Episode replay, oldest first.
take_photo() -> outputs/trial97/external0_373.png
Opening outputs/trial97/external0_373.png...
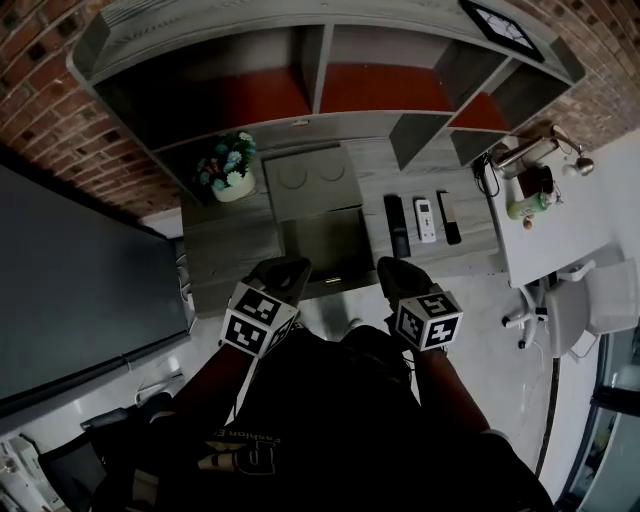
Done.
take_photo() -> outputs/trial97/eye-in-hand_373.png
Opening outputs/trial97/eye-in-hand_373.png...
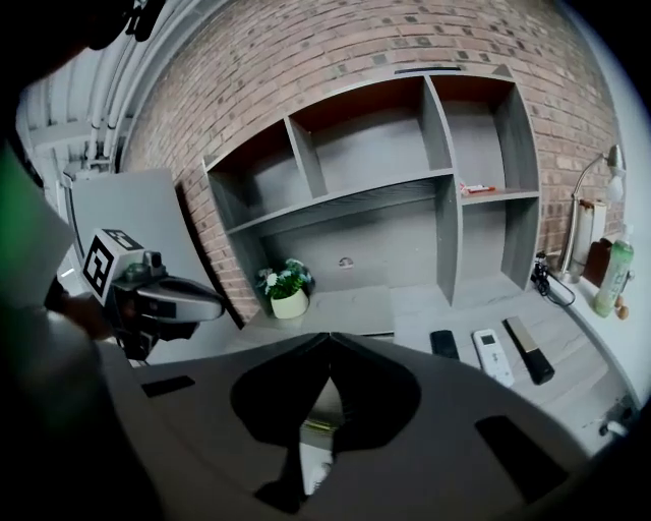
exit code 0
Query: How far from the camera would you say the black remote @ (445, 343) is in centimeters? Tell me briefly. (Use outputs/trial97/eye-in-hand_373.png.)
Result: Roughly 25.0cm from the viewpoint.
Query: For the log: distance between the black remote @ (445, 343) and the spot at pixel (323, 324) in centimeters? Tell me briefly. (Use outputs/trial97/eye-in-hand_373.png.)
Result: It comes to 28.3cm.
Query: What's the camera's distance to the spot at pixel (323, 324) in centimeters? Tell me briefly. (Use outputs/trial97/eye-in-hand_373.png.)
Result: The camera is 37.7cm from the spot at pixel (323, 324).
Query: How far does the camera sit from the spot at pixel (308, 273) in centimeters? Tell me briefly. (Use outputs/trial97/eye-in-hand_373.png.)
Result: It's about 55.6cm away.
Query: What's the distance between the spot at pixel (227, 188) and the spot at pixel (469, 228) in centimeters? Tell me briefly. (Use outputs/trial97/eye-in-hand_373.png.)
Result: The distance is about 79.1cm.
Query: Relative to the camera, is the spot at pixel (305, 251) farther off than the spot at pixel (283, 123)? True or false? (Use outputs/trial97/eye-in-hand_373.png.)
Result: True.
